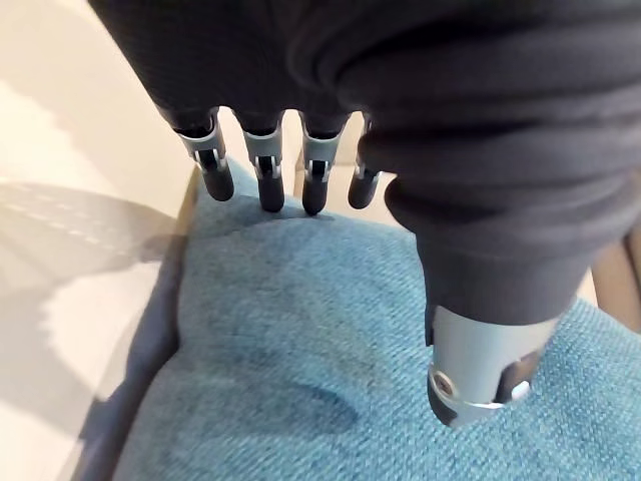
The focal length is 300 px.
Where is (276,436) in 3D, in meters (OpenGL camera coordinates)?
(-0.017, -0.059, -0.097)

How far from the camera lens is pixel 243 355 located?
0.422 ft

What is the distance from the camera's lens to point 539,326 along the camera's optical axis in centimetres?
6.9

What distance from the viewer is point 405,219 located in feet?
0.228

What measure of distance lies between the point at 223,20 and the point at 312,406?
4.41 inches

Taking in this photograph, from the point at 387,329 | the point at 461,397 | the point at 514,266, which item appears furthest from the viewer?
the point at 387,329

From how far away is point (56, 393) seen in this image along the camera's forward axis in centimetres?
9.3

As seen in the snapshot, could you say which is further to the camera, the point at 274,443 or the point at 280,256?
the point at 280,256

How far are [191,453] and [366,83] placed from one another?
122mm

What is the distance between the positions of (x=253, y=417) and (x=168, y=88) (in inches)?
4.13

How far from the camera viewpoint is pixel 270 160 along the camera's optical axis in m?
0.144

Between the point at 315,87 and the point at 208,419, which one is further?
the point at 208,419

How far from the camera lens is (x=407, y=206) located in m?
0.068

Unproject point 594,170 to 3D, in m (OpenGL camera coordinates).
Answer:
(0.047, 0.014, -0.054)

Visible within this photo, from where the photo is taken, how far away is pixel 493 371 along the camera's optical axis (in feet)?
0.254

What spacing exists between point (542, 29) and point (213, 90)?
80mm

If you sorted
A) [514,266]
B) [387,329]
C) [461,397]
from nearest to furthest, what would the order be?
[514,266]
[461,397]
[387,329]

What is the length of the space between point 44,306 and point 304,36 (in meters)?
0.110

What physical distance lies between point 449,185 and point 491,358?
46 millimetres

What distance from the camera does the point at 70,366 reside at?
9.8 cm

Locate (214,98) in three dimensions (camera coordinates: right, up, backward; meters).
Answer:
(-0.034, 0.045, -0.091)

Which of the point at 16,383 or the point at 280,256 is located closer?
the point at 16,383

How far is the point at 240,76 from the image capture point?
0.082m
